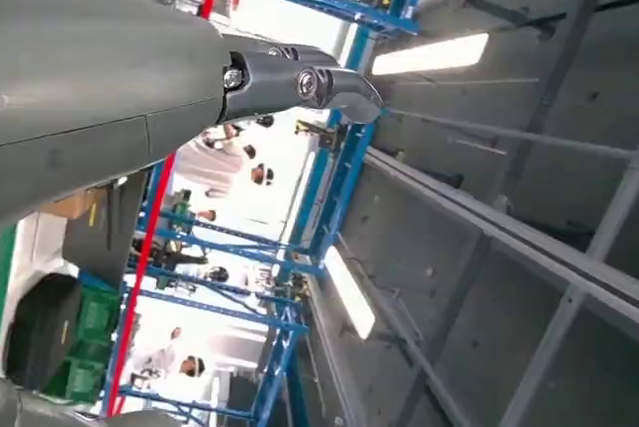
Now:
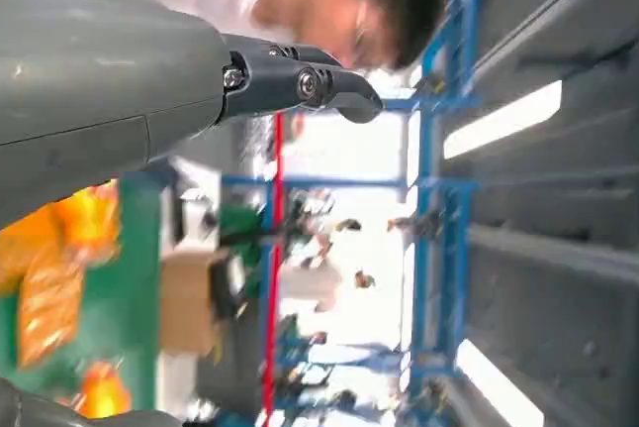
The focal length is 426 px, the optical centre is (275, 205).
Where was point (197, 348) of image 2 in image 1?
[66, 212]
